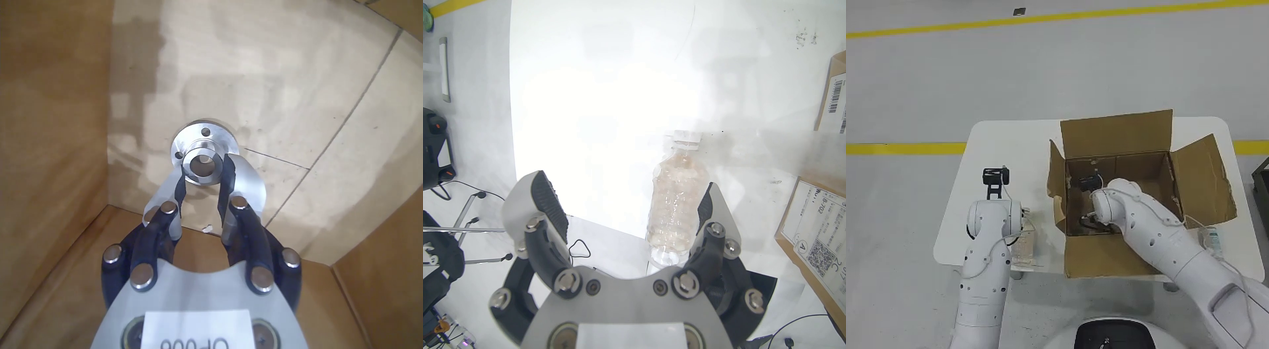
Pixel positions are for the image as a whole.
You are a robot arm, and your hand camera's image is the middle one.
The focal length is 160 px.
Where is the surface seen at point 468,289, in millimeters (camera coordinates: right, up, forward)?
(-2257, -1599, 1968)

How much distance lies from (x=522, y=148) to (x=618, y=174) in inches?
7.76

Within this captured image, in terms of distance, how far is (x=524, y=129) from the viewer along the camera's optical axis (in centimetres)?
28.0

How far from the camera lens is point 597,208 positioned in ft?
0.933

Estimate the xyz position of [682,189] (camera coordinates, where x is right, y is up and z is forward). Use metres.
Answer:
(0.064, -0.016, 0.188)

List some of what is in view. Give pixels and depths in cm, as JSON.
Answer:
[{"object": "bottle", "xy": [675, 205], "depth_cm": 19.4}]

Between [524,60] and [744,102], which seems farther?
[524,60]

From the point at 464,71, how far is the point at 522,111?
1.470 metres

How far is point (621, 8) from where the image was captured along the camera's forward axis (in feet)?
0.610

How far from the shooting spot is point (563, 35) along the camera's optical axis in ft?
0.704

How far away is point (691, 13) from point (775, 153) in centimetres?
19.5

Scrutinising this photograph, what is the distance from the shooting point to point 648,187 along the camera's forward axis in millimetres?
246

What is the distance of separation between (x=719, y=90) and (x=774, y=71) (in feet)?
0.202

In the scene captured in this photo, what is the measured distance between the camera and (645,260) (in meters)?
1.059

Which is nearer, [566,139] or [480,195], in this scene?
[566,139]

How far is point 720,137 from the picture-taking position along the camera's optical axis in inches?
7.86

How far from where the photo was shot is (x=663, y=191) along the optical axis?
191 millimetres

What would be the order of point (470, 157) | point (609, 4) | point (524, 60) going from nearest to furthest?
1. point (609, 4)
2. point (524, 60)
3. point (470, 157)
